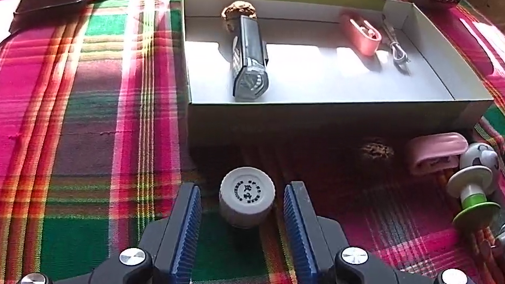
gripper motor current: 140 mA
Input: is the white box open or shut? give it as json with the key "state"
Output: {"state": "open"}
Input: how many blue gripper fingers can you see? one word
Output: two
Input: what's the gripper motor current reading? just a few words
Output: 140 mA
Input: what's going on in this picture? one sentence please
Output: a robot gripper is over a plaid cloth with a round white cap between its fingers, and there's a white box with a few small items in it plus some other bits nearby.
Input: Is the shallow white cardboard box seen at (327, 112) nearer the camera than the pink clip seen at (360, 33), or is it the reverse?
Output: That's the shallow white cardboard box.
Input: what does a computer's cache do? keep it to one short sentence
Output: it keeps recently used data close by so it can be fetched faster.
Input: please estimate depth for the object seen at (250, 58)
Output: Around 0.216 m.
